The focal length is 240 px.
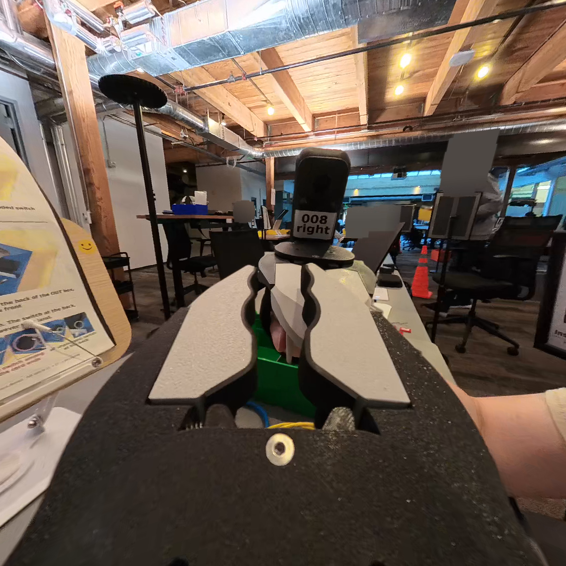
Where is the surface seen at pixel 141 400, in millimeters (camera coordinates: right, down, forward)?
(-37, 31, 62)

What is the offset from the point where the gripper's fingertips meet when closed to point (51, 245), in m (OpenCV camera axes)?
(-0.325, -0.045, 0.191)

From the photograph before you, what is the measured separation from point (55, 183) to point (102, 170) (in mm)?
1880

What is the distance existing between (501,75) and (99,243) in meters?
6.396

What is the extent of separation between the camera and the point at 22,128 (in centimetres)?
288.5

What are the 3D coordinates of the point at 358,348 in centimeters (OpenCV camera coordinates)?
(2.4, 2.1, 7.8)

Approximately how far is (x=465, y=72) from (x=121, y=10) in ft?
15.283

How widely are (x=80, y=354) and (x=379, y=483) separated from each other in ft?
1.350

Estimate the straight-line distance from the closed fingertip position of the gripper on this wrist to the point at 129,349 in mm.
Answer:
2291

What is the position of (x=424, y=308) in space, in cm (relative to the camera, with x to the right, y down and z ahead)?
(175.1, 31.2, 294.1)

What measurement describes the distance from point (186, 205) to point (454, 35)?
3911 mm

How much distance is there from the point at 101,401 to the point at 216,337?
0.033m

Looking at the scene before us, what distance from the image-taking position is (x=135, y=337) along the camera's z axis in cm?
218.0

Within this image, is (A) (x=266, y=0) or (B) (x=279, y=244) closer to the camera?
(B) (x=279, y=244)

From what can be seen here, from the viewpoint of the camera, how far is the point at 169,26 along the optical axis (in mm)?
2165

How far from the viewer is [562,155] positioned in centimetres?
462.5

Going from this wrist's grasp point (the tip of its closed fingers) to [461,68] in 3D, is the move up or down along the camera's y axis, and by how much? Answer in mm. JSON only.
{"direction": "up", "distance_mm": 3061}

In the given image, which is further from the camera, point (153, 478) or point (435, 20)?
point (435, 20)

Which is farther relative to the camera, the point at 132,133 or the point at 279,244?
the point at 132,133

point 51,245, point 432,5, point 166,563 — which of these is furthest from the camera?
point 432,5

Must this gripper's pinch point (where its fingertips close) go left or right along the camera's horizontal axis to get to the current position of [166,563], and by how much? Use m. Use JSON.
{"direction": "left", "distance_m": 0.016}

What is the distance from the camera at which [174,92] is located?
11.488ft

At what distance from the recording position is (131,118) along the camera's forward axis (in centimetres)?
454.0

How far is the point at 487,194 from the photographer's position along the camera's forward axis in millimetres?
2033

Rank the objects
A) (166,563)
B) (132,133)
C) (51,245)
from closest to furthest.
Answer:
1. (166,563)
2. (51,245)
3. (132,133)

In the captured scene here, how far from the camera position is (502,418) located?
28.9 centimetres

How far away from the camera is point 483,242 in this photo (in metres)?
2.175
